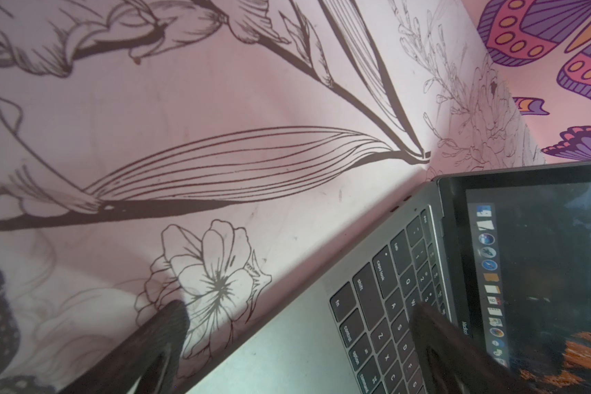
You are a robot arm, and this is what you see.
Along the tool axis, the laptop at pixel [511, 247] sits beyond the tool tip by 6.6 cm.
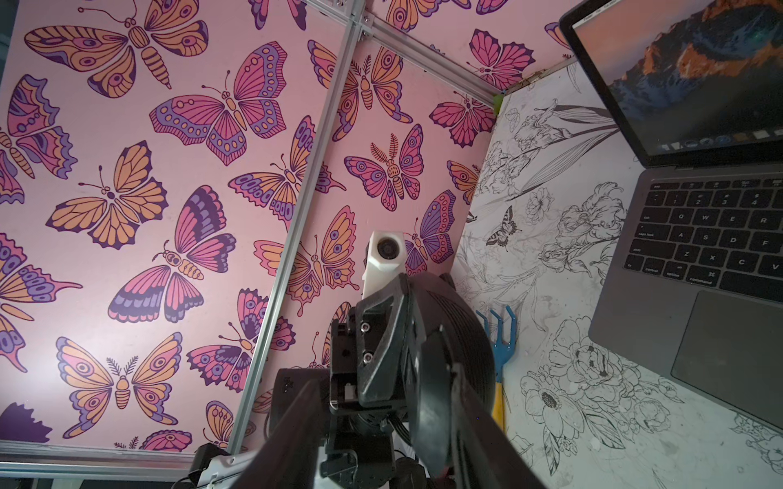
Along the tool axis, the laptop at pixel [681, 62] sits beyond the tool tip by 22.0 cm.
